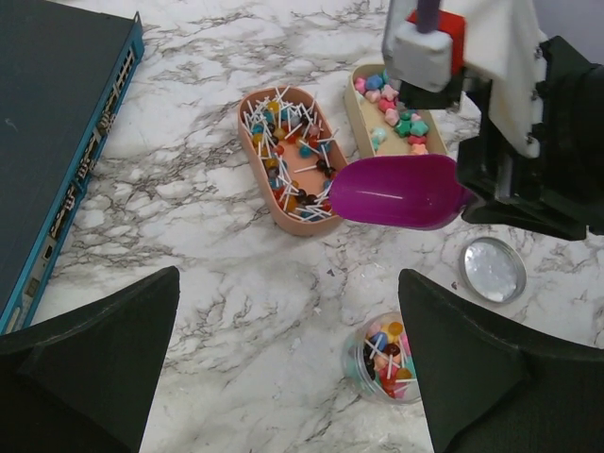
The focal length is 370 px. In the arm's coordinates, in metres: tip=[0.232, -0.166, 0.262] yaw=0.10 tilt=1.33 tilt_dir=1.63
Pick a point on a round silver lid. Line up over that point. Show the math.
Round silver lid: pixel (494, 271)
Spot straight below the gripper: (255, 358)
Offset right in the picture ≈ 0.290 m
Offset up in the picture ≈ 0.110 m
Picture right, in the arm's axes = (cos(yaw), sin(yaw)) = (cos(0.10), sin(0.10)) = (0.995, 0.100)
Picture up, in the arm's axes = (-sin(yaw), cos(yaw)) = (-0.100, 0.995)
Move = offset right · picture right + offset up · picture up = 0.290 · (0.995, 0.100) + 0.110 · (-0.100, 0.995) = (0.278, 0.138) m
Goal = tip + move = (0.232, -0.166) + (0.278, 0.138) = (0.510, -0.028) m
Distance to move = √(0.278² + 0.138²) = 0.310 m
Lined up already (within 0.02 m)? 0.310 ≥ 0.02, so no
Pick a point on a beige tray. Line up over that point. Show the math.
Beige tray: pixel (361, 122)
Spot straight below the gripper: (255, 358)
Offset right in the picture ≈ 0.115 m
Offset up in the picture ≈ 0.283 m
Picture right, in the arm's axes = (cos(yaw), sin(yaw)) = (cos(0.10), sin(0.10)) = (0.995, 0.100)
Picture up, in the arm's axes = (-sin(yaw), cos(yaw)) = (-0.100, 0.995)
Move = offset right · picture right + offset up · picture up = 0.115 · (0.995, 0.100) + 0.283 · (-0.100, 0.995) = (0.086, 0.293) m
Goal = tip + move = (0.232, -0.166) + (0.086, 0.293) = (0.318, 0.127) m
Distance to move = √(0.086² + 0.293²) = 0.305 m
Lined up already (within 0.02 m)? 0.305 ≥ 0.02, so no
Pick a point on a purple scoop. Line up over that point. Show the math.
Purple scoop: pixel (413, 192)
Spot straight below the gripper: (255, 358)
Offset right in the picture ≈ 0.108 m
Offset up in the picture ≈ 0.106 m
Picture right, in the arm's axes = (cos(yaw), sin(yaw)) = (cos(0.10), sin(0.10)) = (0.995, 0.100)
Picture up, in the arm's axes = (-sin(yaw), cos(yaw)) = (-0.100, 0.995)
Move = offset right · picture right + offset up · picture up = 0.108 · (0.995, 0.100) + 0.106 · (-0.100, 0.995) = (0.097, 0.116) m
Goal = tip + move = (0.232, -0.166) + (0.097, 0.116) = (0.329, -0.050) m
Distance to move = √(0.097² + 0.116²) = 0.151 m
Lined up already (within 0.02 m)? 0.151 ≥ 0.02, so no
